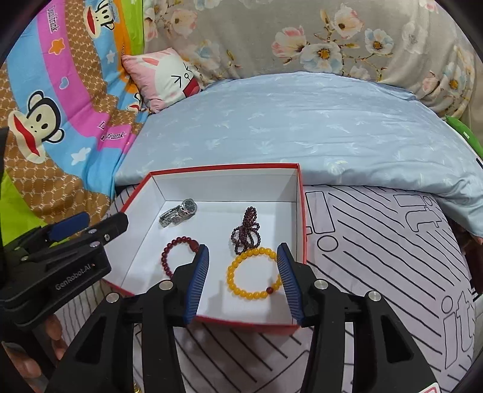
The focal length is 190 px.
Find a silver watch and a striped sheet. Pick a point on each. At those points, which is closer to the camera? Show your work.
Silver watch: at (178, 213), depth ≈ 27.3 cm
Striped sheet: at (377, 242), depth ≈ 18.7 cm
Compare the depths: 18.7 < 27.3
Answer: striped sheet
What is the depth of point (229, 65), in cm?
79.1
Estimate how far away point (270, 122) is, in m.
0.40
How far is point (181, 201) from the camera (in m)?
0.30
